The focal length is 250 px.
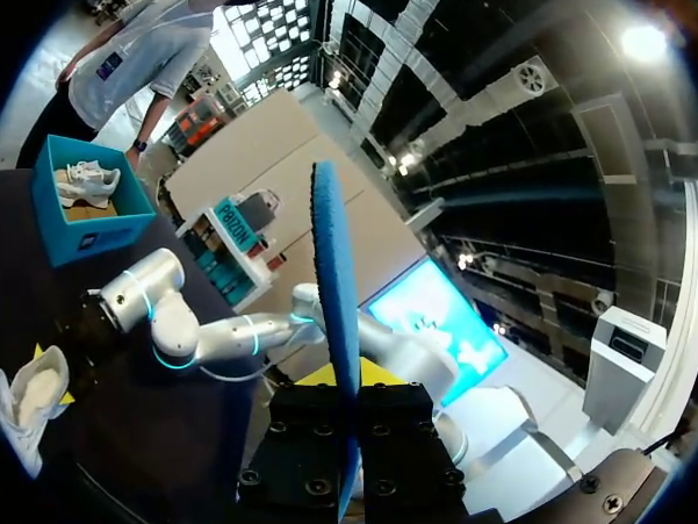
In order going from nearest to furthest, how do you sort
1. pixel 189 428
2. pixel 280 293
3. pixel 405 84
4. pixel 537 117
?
pixel 189 428 < pixel 280 293 < pixel 537 117 < pixel 405 84

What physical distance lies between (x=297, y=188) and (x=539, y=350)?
858.3 cm

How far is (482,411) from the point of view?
1.360 feet

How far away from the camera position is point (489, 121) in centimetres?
384.8

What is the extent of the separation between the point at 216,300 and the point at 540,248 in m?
6.40

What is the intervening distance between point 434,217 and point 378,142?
10.250 ft

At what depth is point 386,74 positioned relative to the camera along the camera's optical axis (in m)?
4.68

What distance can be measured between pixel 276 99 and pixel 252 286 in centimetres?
195.7

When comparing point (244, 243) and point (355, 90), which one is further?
point (355, 90)

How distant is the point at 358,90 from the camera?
247.18 inches

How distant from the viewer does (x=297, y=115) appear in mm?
2170

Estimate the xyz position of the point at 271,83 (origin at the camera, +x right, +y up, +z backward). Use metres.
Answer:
(-2.486, 5.663, -5.989)

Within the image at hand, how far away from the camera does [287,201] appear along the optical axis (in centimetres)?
216.4

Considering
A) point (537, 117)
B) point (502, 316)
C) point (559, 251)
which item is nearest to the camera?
point (537, 117)

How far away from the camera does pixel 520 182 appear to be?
4.23 meters

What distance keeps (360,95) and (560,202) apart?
631.6 centimetres

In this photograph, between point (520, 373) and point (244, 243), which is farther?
point (520, 373)

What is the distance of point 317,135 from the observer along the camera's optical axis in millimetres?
2190

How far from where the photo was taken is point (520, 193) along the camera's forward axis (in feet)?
13.50

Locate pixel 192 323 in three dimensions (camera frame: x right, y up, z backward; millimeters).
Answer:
(-286, -111, -373)

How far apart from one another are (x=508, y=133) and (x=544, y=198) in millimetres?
1480

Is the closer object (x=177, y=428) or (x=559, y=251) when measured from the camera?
(x=177, y=428)

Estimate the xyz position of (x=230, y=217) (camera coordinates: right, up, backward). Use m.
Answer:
(-0.851, 0.318, -1.605)
